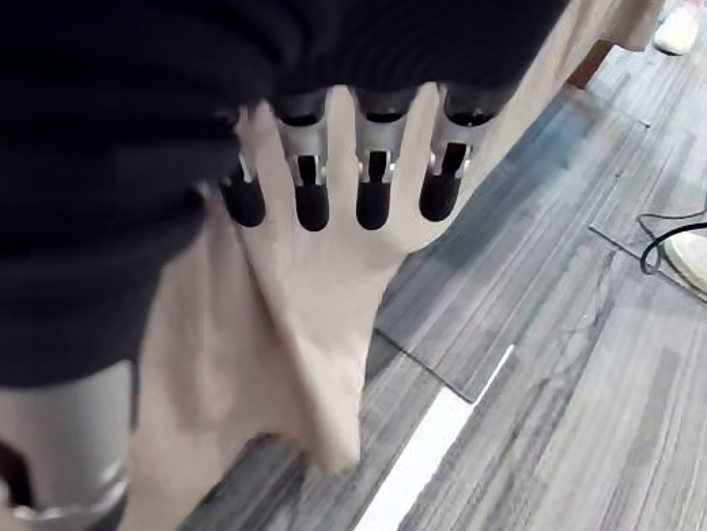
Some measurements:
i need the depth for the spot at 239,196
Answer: 0.167 meters
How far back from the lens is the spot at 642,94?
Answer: 1.153 meters
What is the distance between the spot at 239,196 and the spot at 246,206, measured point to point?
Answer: 0.006 meters
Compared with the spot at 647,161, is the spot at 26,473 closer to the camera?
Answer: yes
